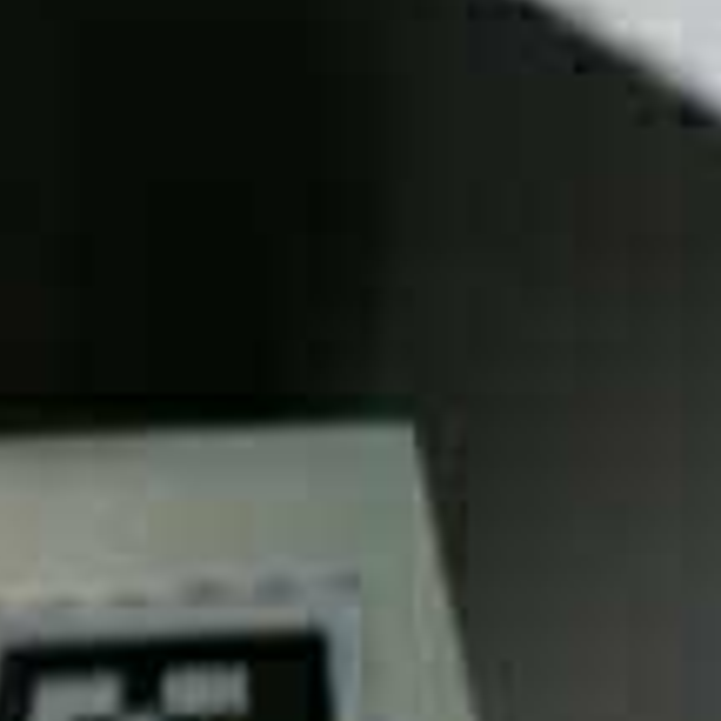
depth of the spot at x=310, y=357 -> About 95mm from the camera.
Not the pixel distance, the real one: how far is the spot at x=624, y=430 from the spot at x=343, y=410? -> I get 26mm.
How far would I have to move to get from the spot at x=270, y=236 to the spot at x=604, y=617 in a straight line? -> I get 40mm.
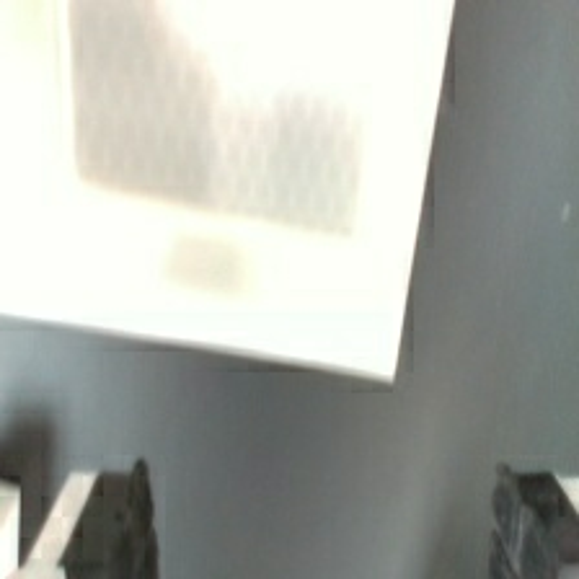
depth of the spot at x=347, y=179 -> About 142mm from the camera.
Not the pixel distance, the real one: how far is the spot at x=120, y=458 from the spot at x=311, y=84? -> I get 112mm.
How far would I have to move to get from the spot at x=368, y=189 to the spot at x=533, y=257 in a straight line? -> I get 65mm.
